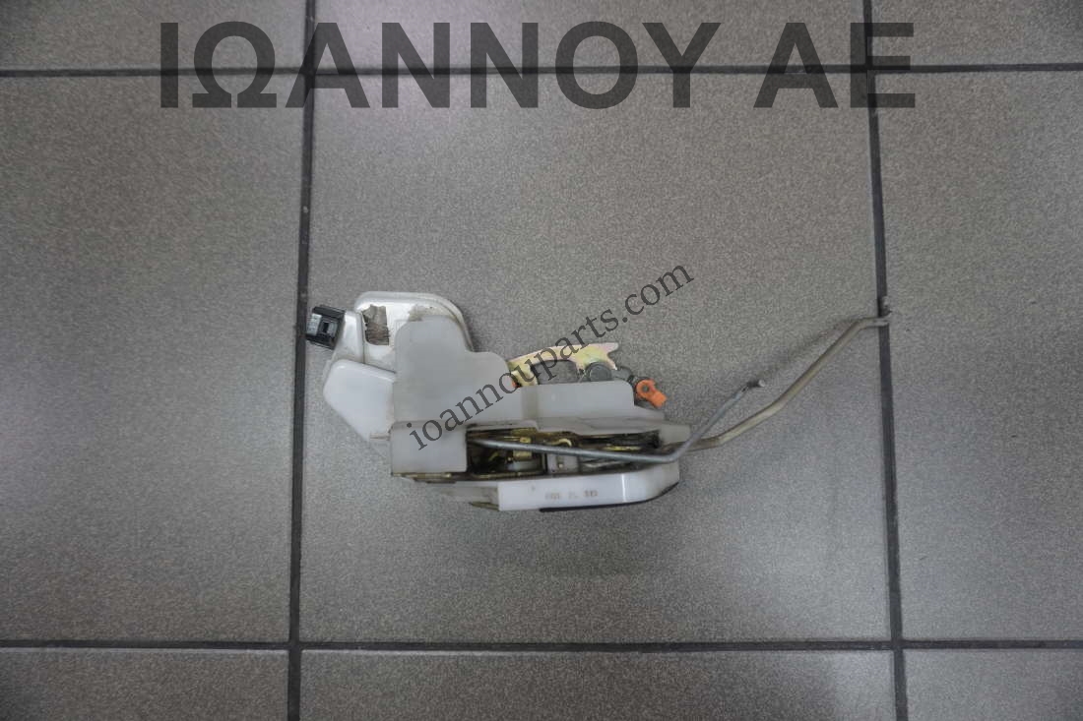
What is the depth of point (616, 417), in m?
0.358
